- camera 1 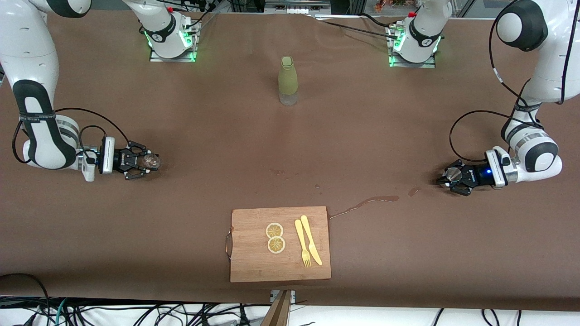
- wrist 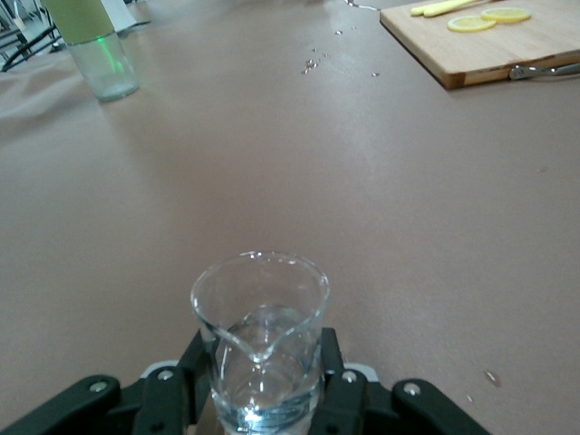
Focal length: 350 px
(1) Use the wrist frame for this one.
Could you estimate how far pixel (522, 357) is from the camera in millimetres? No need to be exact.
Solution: 155
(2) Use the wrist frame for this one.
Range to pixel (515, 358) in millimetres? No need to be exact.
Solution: 155
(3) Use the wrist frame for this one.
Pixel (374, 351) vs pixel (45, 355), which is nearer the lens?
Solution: pixel (374, 351)
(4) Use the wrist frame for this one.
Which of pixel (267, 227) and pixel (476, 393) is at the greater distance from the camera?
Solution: pixel (267, 227)
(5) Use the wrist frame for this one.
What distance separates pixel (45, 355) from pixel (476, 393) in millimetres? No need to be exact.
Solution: 227
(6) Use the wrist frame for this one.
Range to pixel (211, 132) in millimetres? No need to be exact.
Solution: 388
